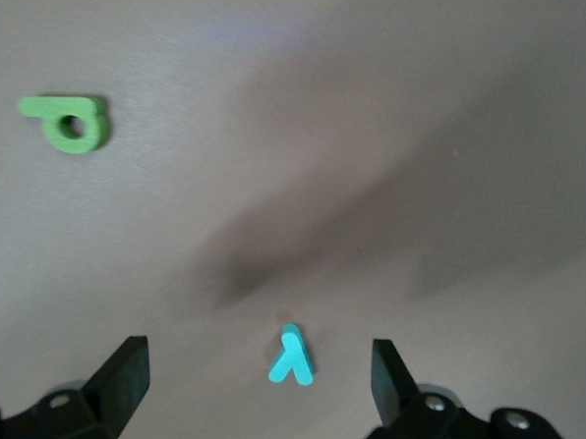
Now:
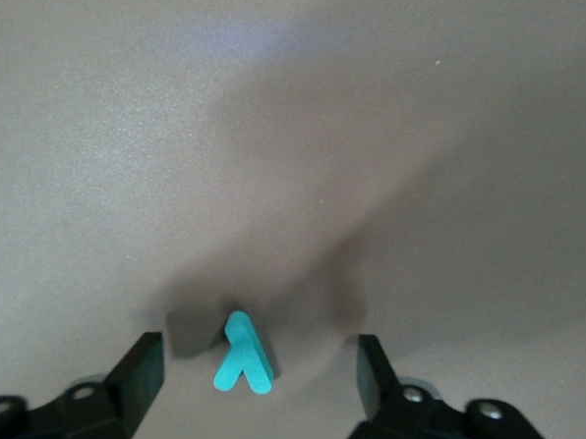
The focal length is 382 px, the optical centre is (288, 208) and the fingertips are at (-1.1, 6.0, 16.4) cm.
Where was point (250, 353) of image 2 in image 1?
[298, 355]
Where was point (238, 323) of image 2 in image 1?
[291, 334]
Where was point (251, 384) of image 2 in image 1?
[297, 377]
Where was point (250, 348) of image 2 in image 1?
[299, 351]
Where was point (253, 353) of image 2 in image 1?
[300, 354]
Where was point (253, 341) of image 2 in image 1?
[301, 346]
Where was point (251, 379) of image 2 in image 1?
[297, 374]
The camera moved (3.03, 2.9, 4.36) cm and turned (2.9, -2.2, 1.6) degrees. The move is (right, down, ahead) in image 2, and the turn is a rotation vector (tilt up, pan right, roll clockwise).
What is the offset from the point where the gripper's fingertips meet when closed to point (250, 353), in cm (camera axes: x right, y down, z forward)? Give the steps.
Same point in image 1: (298, 355)
Lens distortion: small
Without the rotation = (298, 355) rotated by (-2.9, 2.2, -1.6) degrees = (318, 377)
Disparity in x = 318 − 250 = 68 px
Pixels from centre = 318 − 288 = 30 px
Depth = (focal length × move right − pixels from centre × move ahead) / disparity = (382 × 3.03 − 30 × 4.36) / 68 = (1157.46 − 130.8) / 68 = 1026.66 / 68 = 15.1 cm
Right of the camera = (x − centre x) × depth / focal length = (250 − 288) × 15.1 / 382 = -1.5 cm
Down from the camera = (y − centre y) × depth / focal length = (353 − 208) × 15.1 / 382 = 5.7 cm
Offset = (right, down, depth) − fingertips = (-1.5, 5.7, 15.1) − (-1.1, 6.0, 16.4) = (-0.4, -0.3, -1.3) cm
Between the fingers? yes
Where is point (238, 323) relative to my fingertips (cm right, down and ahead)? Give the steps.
Same point in image 1: (291, 334)
Lens distortion: small
Without the rotation = (291, 334) rotated by (-2.9, 2.2, -1.6) degrees = (310, 356)
Disparity in x = 310 − 238 = 72 px
Pixels from centre = 310 − 288 = 22 px
Depth = (focal length × move right − pixels from centre × move ahead) / disparity = (382 × 3.03 − 22 × 4.36) / 72 = (1157.46 − 95.92) / 72 = 1061.54 / 72 = 14.7 cm
Right of the camera = (x − centre x) × depth / focal length = (238 − 288) × 14.7 / 382 = -1.9 cm
Down from the camera = (y − centre y) × depth / focal length = (323 − 208) × 14.7 / 382 = 4.4 cm
Offset = (right, down, depth) − fingertips = (-1.9, 4.4, 14.7) − (-1.1, 6.0, 16.4) = (-0.8, -1.6, -1.7) cm
Between the fingers? maybe
